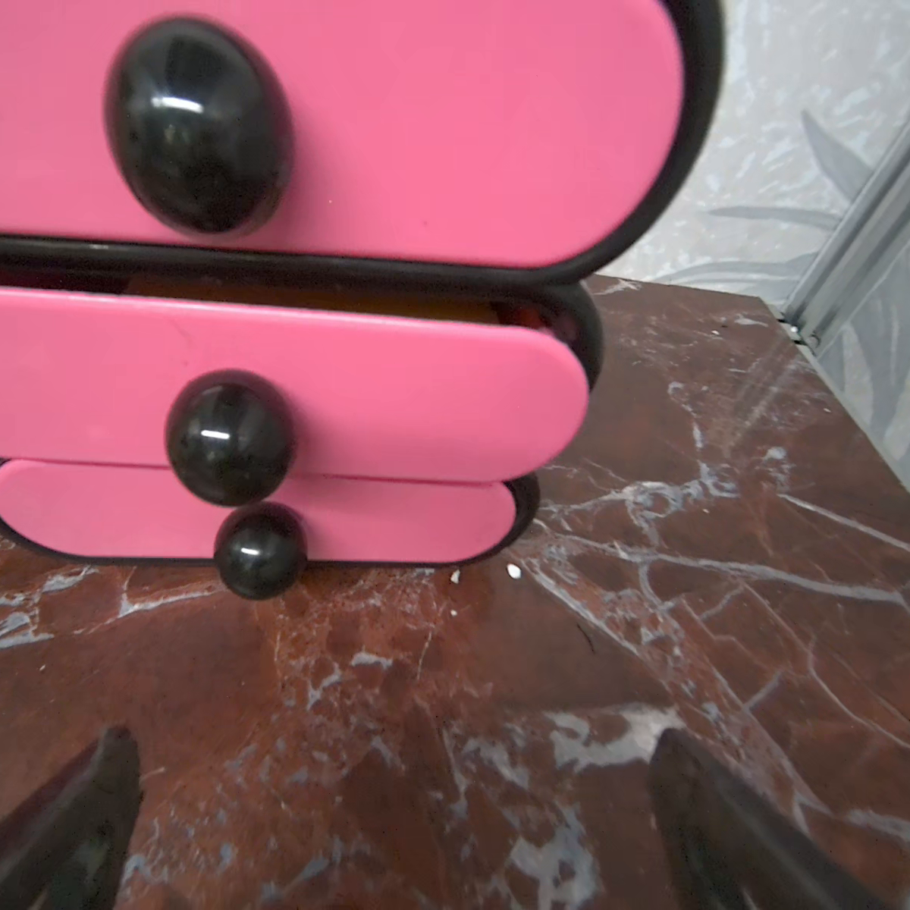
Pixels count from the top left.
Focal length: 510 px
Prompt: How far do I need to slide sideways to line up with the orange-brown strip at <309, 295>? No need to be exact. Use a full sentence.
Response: The horizontal offset in the image from the tool tip to the orange-brown strip at <309, 295> is 2 centimetres to the left.

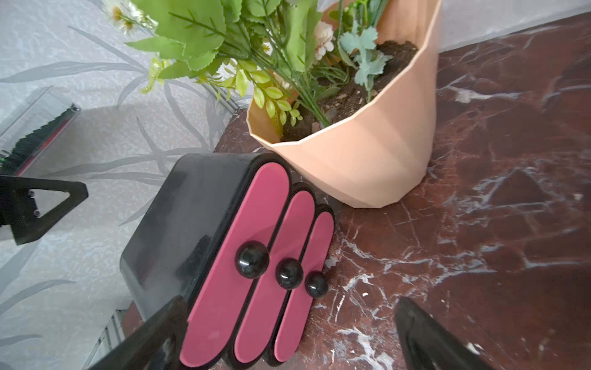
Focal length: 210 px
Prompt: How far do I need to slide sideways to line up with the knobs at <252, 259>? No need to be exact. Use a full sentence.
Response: The horizontal offset in the image from the tool tip to the knobs at <252, 259> is 3 centimetres to the left.

